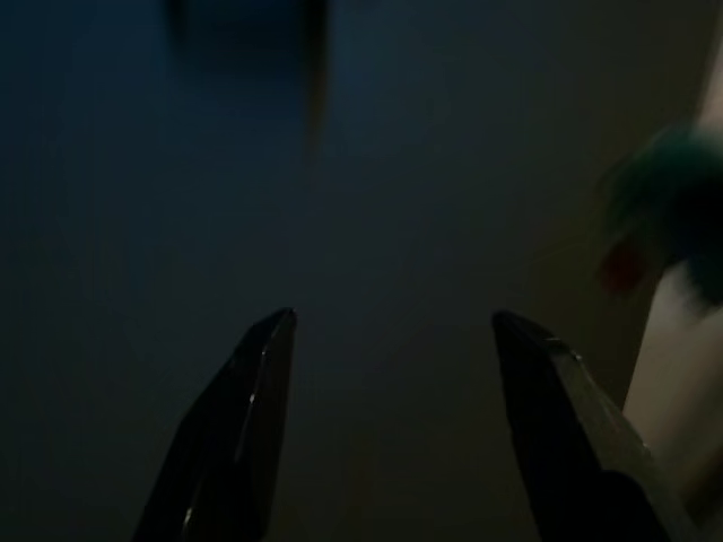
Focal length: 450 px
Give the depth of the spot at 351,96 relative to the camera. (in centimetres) Approximately 26.1cm.
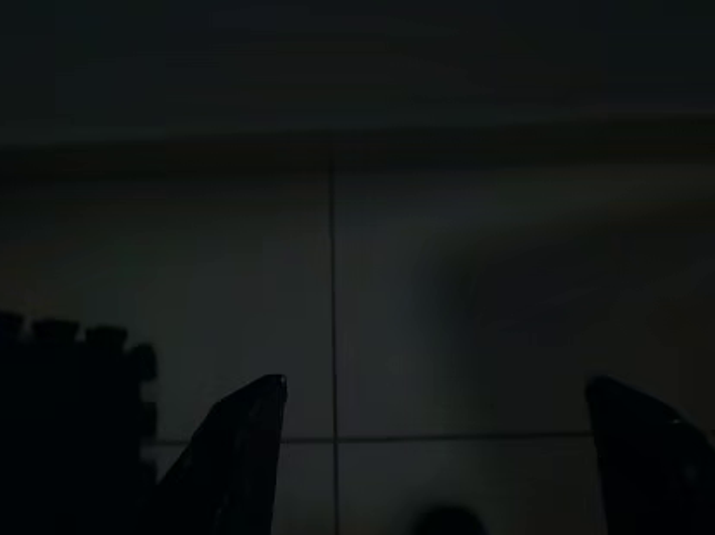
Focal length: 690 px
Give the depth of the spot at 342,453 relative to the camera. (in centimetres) Approximately 62.9cm.
